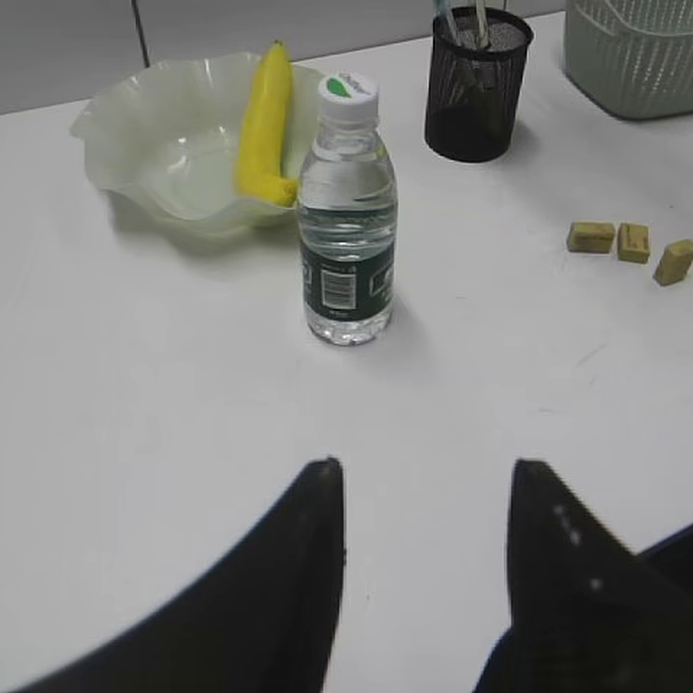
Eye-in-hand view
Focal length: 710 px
[INFO] the bottle width, estimated: 5.5 cm
[INFO] farther from lens, the banana or the bottle: the banana
